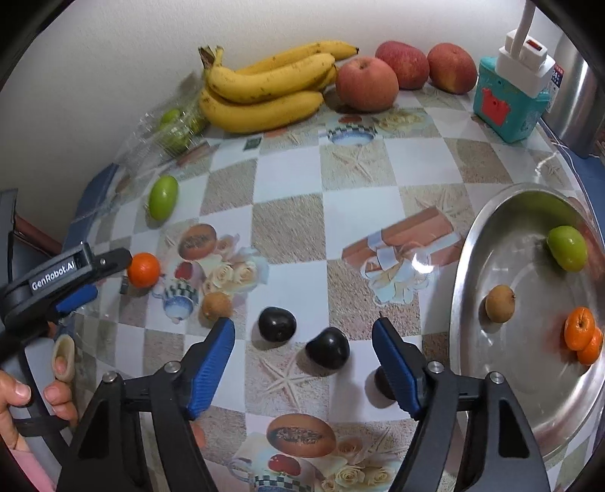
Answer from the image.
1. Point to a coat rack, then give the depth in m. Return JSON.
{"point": null, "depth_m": null}
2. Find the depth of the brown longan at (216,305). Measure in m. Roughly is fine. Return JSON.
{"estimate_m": 0.17}
